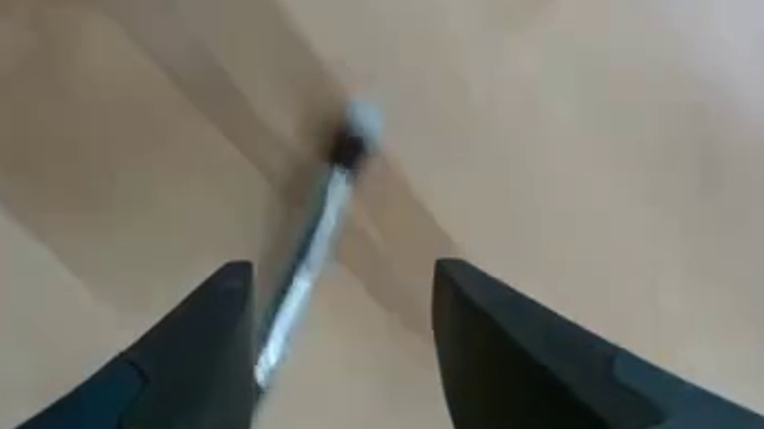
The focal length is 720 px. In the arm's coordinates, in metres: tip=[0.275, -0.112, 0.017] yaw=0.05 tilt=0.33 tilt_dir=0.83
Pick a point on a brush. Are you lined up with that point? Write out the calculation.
Brush: at (311, 234)
Spot straight below the gripper: (304, 248)
Gap right in the picture ~ 0.002 m
Gap up in the picture ~ 0.002 m
Picture right, in the arm's axes = (cos(yaw), sin(yaw)) = (cos(0.05), sin(0.05)) = (0.999, 0.050)
Picture up, in the arm's axes = (-sin(yaw), cos(yaw)) = (-0.050, 0.999)
Move = gap right * picture right + gap up * picture up = 0.002 * (0.999, 0.050) + 0.002 * (-0.050, 0.999) = (0.002, 0.002) m
Goal = tip + move = (0.275, -0.112) + (0.002, 0.002) = (0.277, -0.110) m
Length of the move = sqrt(0.002**2 + 0.002**2) = 0.003 m
Lined up (within 0.02 m)? 0.003 < 0.02, so yes
